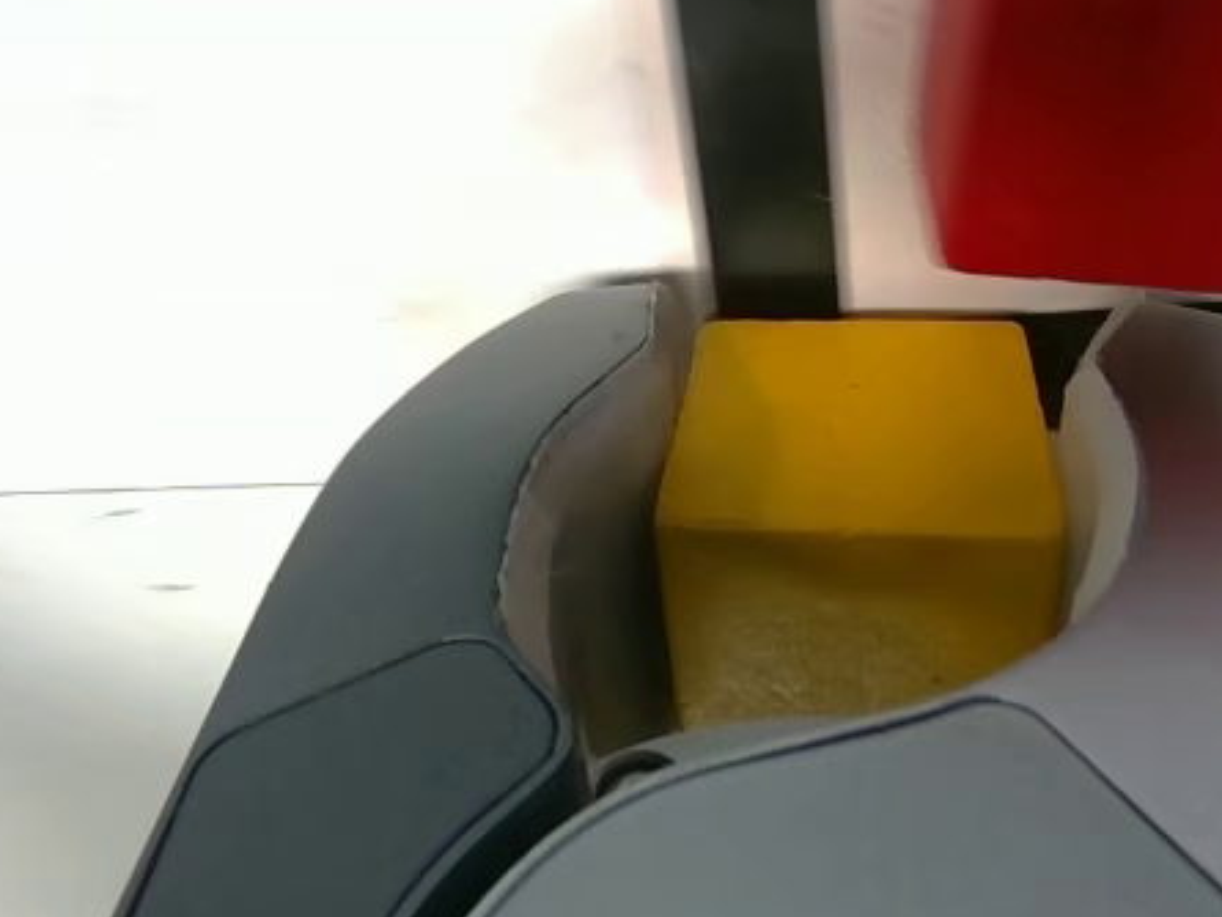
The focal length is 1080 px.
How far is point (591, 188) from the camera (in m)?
0.14
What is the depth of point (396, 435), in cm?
9.8
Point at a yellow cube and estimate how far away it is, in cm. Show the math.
Pixel: (858, 492)
Opposite edges: (657, 528), (1059, 494)
Apparent size = sqrt((1059 - 657)^2 + (528 - 494)^2) = 403 px
Physical size ≈ 4.0 cm
Depth = focal length * physical size / apparent size = 1080 * 4.0 / 403 = 10.7 cm
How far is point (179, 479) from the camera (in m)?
0.17
